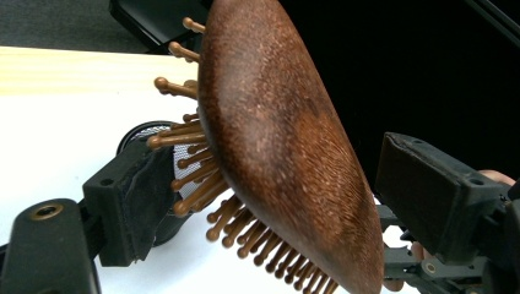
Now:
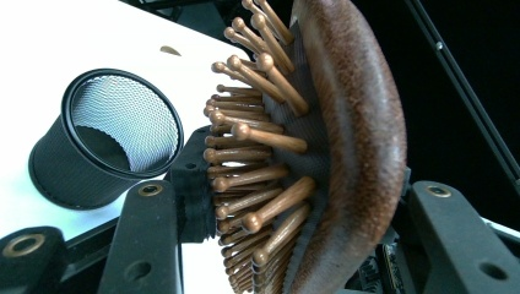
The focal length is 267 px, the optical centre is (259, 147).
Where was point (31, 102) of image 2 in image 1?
[92, 165]
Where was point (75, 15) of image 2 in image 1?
[108, 79]
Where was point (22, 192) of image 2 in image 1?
hidden
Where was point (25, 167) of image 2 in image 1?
hidden
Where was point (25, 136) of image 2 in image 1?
hidden
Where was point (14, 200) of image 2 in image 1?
hidden
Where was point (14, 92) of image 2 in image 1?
[78, 160]
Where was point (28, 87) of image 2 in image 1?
[87, 153]
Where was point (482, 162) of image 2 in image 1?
out of view
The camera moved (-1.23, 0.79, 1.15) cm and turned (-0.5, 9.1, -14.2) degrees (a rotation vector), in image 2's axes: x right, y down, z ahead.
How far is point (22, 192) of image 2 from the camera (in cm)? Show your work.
Same point in image 1: hidden, so can't triangulate
Depth ≈ 21.0 cm
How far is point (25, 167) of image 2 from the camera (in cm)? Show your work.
Same point in image 1: hidden, so can't triangulate
Depth ≈ 21.8 cm
